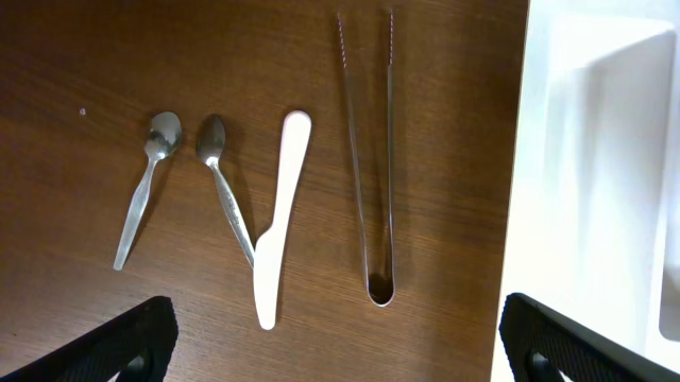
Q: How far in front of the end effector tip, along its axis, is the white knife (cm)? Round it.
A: roughly 16 cm
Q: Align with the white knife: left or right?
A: left
